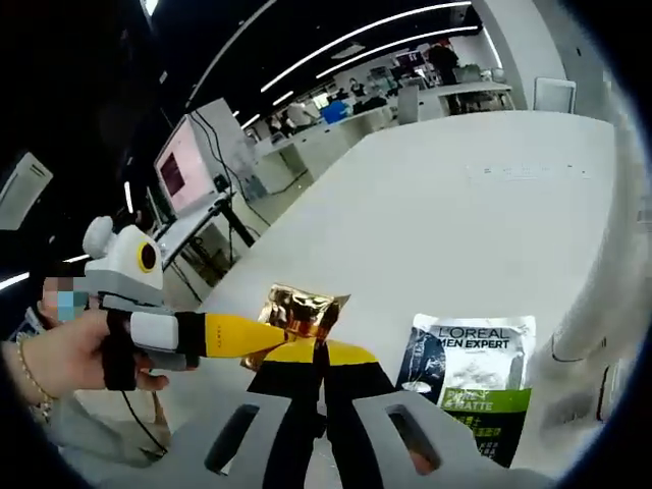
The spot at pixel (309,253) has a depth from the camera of 359mm.
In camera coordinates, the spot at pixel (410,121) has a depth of 1542mm.
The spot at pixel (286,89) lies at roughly 4365mm from the camera.
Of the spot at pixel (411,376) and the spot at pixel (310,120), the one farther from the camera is the spot at pixel (310,120).
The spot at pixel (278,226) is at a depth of 514mm.
